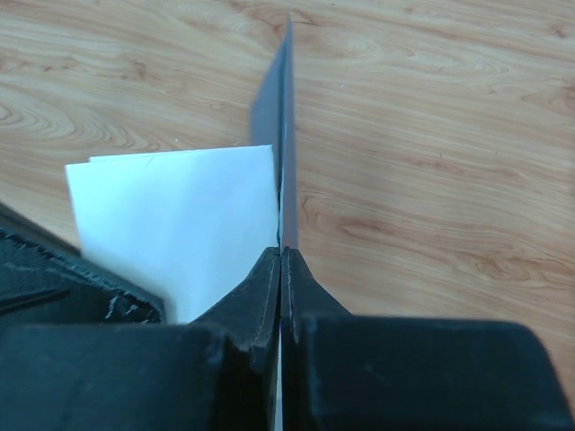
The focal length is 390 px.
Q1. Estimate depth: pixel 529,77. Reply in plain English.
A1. Maybe 0.386 m.

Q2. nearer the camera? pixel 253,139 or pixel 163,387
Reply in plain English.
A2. Should be pixel 163,387.

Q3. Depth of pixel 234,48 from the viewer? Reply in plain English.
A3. It's roughly 0.422 m from the lens.

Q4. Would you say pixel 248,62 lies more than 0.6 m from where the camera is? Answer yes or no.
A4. No

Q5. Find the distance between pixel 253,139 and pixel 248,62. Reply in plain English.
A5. Around 0.093 m.

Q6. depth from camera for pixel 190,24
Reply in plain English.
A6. Pixel 190,24 sits about 0.434 m away.

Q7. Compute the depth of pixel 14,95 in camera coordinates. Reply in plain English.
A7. 0.434 m, roughly.

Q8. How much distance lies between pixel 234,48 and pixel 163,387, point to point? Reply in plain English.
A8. Close to 0.441 m.

